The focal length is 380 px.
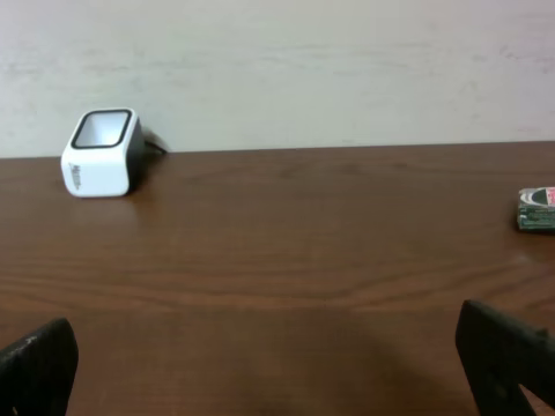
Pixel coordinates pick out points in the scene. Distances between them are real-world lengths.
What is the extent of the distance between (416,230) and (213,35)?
15.06 inches

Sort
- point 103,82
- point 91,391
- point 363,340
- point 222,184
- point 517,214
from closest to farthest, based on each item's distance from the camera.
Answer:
point 91,391 < point 363,340 < point 517,214 < point 222,184 < point 103,82

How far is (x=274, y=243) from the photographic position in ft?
1.32

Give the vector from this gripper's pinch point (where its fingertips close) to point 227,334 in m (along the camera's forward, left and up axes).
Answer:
(0.206, 0.035, -0.068)

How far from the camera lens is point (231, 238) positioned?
41.0 centimetres

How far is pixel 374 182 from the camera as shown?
514 millimetres

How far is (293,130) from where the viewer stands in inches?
23.79

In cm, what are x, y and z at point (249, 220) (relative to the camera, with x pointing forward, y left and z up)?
(44.0, 3.4, -1.4)

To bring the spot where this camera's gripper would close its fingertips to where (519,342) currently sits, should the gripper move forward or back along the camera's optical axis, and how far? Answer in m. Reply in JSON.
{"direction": "back", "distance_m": 0.018}

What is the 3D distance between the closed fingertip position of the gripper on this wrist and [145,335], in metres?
0.24

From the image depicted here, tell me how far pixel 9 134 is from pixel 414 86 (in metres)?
0.66

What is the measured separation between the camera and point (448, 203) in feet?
1.51

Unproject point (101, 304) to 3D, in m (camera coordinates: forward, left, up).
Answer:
(0.329, 0.159, -0.087)

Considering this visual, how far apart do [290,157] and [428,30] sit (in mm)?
261

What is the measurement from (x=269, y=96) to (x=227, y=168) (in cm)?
12.9

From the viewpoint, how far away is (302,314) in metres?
0.32

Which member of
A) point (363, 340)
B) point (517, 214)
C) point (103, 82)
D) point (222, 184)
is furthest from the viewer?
point (103, 82)

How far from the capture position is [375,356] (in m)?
0.28

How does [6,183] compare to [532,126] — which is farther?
[532,126]

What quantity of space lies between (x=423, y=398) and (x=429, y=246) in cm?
17.2

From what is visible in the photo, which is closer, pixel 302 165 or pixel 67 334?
pixel 67 334

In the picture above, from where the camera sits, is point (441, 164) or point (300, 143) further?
point (300, 143)

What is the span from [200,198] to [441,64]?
1.302 feet

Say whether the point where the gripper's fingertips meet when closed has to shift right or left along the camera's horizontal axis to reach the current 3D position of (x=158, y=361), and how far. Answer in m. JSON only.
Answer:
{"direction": "left", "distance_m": 0.084}

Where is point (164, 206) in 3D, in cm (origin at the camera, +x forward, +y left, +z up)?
(47.1, 14.4, 0.2)

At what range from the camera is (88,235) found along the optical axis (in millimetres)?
422

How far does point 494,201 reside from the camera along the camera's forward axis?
463 mm
